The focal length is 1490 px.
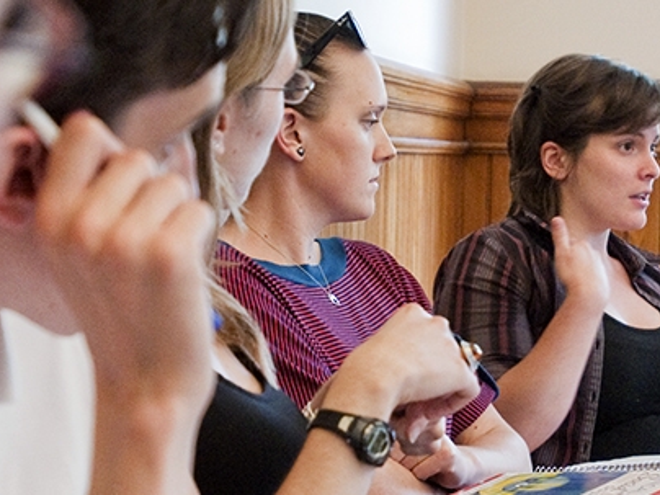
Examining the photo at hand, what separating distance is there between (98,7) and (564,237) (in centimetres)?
163

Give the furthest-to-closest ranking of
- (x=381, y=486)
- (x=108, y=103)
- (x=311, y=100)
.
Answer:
(x=311, y=100) > (x=381, y=486) > (x=108, y=103)

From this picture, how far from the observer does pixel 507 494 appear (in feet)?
4.53

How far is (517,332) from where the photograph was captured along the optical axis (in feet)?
7.49

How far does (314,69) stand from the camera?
78.0 inches

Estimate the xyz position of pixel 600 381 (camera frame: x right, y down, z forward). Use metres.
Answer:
(0.42, 0.21, 2.30)

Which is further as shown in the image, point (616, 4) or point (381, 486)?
point (616, 4)

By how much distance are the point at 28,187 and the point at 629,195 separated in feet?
6.55

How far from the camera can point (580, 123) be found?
2516 mm

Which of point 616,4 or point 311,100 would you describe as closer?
point 311,100

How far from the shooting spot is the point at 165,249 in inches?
22.8

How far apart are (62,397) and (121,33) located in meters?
0.53

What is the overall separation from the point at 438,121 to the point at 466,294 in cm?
183

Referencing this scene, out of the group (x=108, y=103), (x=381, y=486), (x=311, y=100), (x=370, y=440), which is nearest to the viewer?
(x=108, y=103)

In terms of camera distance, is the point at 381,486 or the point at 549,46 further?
the point at 549,46

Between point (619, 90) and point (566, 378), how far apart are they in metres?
0.62

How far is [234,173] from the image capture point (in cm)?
160

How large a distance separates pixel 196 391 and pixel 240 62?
56 cm

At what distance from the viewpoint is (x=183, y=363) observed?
633 millimetres

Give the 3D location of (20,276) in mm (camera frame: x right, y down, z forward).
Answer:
(-132, 13, 661)

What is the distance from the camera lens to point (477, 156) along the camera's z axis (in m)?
4.49

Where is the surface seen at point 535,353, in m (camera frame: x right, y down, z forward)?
(0.30, 0.16, 2.16)

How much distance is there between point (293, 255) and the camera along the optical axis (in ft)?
6.24
